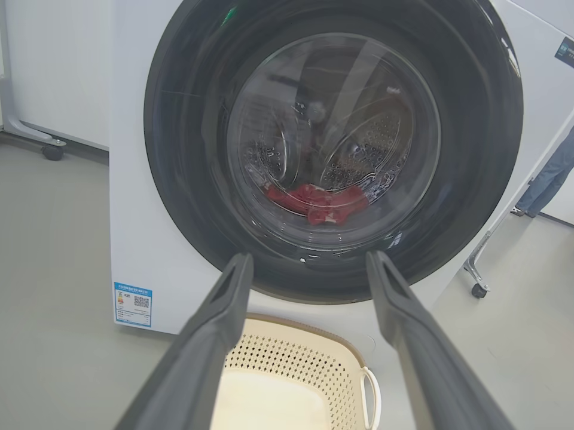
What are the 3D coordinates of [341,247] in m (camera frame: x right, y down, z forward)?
(0.085, 0.051, 0.454)

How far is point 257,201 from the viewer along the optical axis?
45.2 centimetres

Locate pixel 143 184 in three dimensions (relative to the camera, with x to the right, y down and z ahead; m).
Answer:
(-0.193, -0.041, 0.409)

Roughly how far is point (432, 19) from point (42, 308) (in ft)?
2.51

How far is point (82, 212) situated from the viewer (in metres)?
0.82

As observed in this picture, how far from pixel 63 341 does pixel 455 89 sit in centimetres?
71.9

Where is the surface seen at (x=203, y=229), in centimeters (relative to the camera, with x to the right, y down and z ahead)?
(-11.1, 2.0, 40.3)

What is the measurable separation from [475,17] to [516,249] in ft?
6.18

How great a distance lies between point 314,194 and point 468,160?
22.6 centimetres

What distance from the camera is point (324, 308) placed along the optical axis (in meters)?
0.52

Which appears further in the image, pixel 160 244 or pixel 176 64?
pixel 160 244

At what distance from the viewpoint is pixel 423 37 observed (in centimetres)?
30.6

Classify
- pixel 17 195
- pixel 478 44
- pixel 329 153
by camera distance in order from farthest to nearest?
pixel 17 195
pixel 329 153
pixel 478 44

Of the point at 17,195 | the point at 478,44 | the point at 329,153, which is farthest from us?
the point at 17,195

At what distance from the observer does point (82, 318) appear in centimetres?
57.1

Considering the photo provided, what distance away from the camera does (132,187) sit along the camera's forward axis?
1.344 feet

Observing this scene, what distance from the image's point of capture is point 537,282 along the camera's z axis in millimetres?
1374

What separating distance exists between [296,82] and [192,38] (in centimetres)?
13.5

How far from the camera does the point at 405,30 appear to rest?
0.31 m

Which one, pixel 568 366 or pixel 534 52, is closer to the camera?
pixel 534 52

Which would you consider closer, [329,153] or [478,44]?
[478,44]

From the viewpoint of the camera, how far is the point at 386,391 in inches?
24.62

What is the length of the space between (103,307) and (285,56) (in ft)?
1.90
